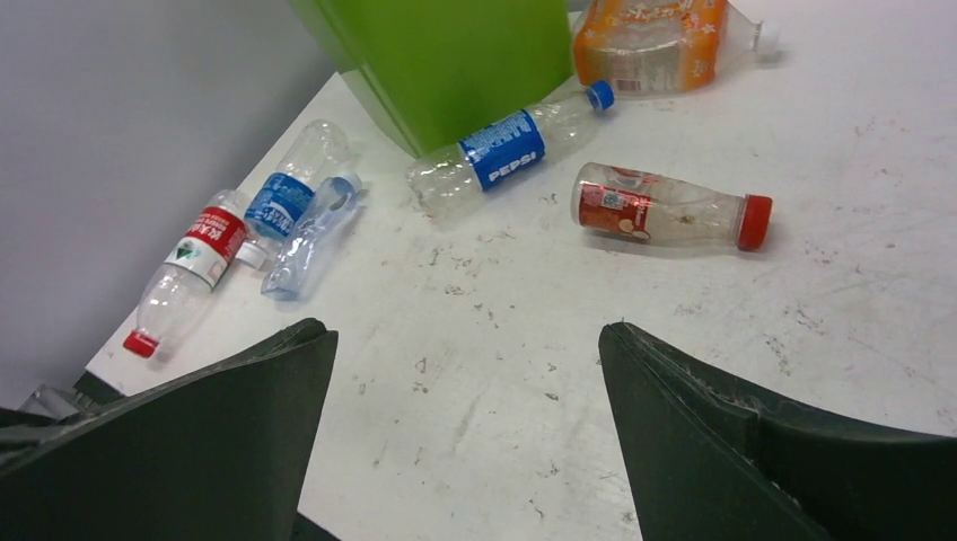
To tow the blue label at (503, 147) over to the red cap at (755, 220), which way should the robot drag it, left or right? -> right
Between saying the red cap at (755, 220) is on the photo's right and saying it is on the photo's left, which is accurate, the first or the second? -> the first
